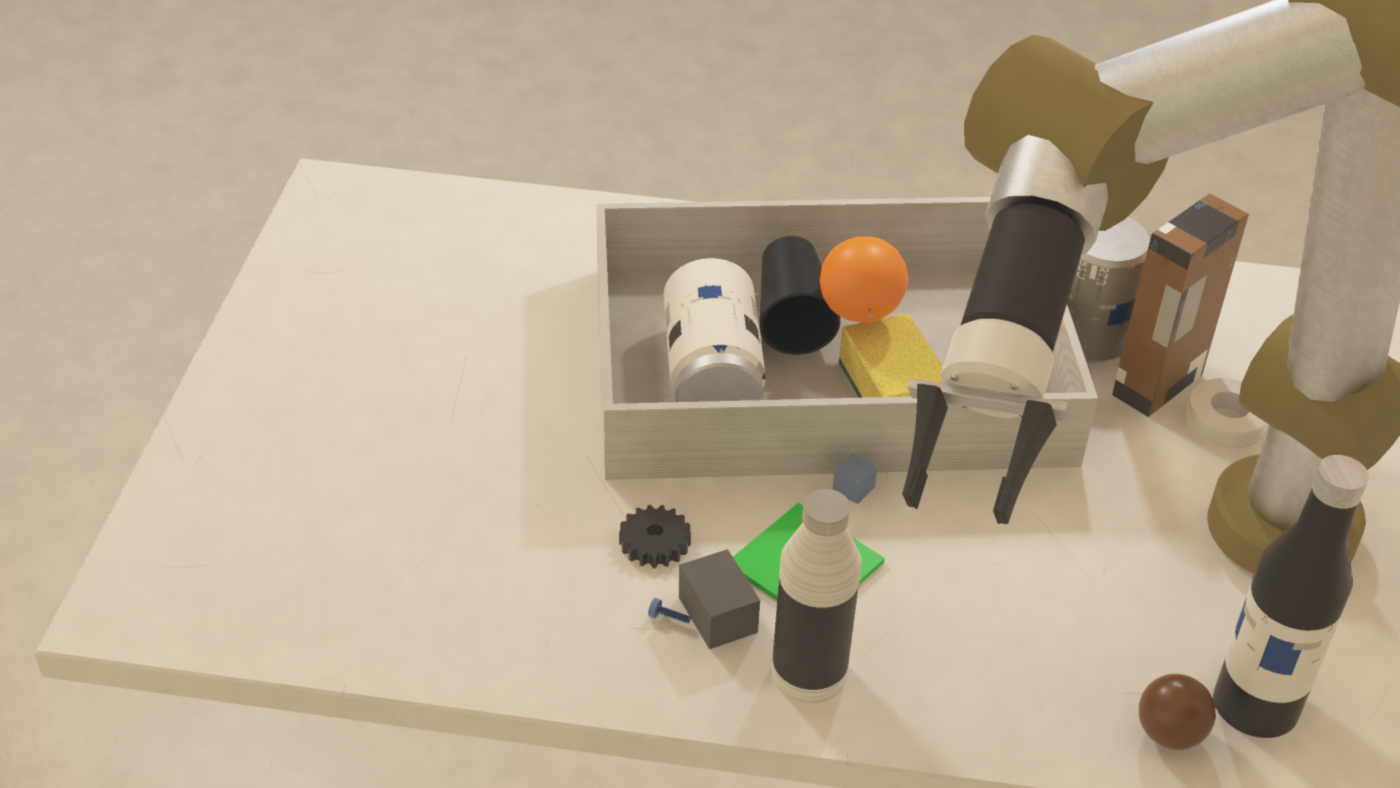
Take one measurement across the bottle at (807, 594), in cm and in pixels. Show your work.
Physical span ≈ 5.2 cm
Opposite edges: (778, 591), (856, 600)
Span in pixels = √((856 - 778)² + (600 - 591)²) = 79 px
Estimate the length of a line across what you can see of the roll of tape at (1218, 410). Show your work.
Physical span ≈ 6.4 cm
Opposite edges: (1202, 383), (1241, 447)
Span in pixels = √((1241 - 1202)² + (447 - 383)²) = 75 px
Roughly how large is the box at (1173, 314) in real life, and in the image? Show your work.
Physical span ≈ 18.8 cm
Opposite edges: (1145, 414), (1209, 193)
Span in pixels = √((1209 - 1145)² + (414 - 193)²) = 230 px
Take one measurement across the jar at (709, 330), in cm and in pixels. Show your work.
Physical span ≈ 7.3 cm
Opposite edges: (667, 334), (758, 327)
Span in pixels = √((758 - 667)² + (334 - 327)²) = 91 px
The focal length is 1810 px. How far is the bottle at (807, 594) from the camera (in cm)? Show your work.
Distance from the camera = focal length × physical span / span in pixels = 1810 × 5.2 / 79 = 119.1 cm
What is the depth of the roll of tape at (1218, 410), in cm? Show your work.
Distance from the camera = focal length × physical span / span in pixels = 1810 × 6.4 / 75 = 154.5 cm
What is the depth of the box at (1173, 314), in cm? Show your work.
Distance from the camera = focal length × physical span / span in pixels = 1810 × 18.8 / 230 = 147.9 cm
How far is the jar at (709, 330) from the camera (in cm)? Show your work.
Distance from the camera = focal length × physical span / span in pixels = 1810 × 7.3 / 91 = 145.2 cm
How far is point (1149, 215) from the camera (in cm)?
294.7
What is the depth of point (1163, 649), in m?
1.308
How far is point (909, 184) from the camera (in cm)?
299.2
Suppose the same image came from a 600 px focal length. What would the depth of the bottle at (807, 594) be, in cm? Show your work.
Distance from the camera = focal length × physical span / span in pixels = 600 × 5.2 / 79 = 39.5 cm
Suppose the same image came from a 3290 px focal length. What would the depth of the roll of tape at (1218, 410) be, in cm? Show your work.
Distance from the camera = focal length × physical span / span in pixels = 3290 × 6.4 / 75 = 280.7 cm
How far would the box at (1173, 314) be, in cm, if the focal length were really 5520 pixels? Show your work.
Distance from the camera = focal length × physical span / span in pixels = 5520 × 18.8 / 230 = 451.2 cm
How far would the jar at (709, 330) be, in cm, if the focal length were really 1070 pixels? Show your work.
Distance from the camera = focal length × physical span / span in pixels = 1070 × 7.3 / 91 = 85.8 cm
